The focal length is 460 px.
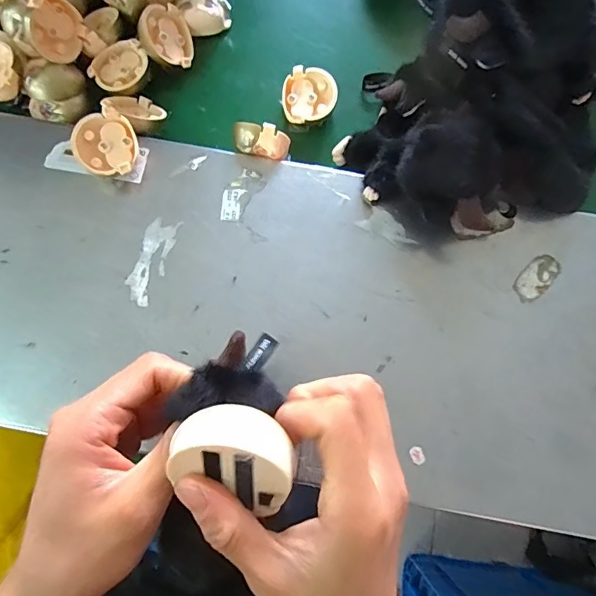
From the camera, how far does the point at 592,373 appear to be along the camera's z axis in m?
0.337

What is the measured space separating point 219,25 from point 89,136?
16.7 cm

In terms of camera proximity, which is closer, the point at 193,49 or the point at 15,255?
the point at 15,255

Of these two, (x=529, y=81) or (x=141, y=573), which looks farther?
(x=141, y=573)

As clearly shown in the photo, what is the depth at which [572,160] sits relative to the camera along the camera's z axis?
0.333 metres

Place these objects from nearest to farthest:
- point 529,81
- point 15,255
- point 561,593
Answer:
1. point 529,81
2. point 15,255
3. point 561,593

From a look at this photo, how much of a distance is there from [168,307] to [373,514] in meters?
0.217

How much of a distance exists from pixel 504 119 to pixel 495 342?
0.158 meters

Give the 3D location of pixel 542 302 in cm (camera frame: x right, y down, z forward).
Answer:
(18.6, 0.3, 34.9)

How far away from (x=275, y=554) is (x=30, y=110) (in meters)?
0.396

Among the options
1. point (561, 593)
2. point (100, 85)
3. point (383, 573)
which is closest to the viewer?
point (383, 573)

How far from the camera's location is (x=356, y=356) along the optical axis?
1.111 feet

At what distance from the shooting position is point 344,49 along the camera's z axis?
43.1 centimetres

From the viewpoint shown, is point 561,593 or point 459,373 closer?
point 459,373

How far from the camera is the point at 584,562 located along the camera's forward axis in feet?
2.875

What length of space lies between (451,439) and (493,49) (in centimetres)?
27.1

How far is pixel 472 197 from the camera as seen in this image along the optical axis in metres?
0.313

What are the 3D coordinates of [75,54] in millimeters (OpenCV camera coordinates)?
(-189, -207, 388)

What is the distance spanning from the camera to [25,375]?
0.335 metres

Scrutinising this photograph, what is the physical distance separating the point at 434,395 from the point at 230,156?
246 millimetres

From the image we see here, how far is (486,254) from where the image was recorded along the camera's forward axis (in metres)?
0.358

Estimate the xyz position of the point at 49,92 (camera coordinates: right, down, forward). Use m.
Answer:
(-0.206, -0.170, 0.379)

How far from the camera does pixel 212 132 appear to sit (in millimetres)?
413
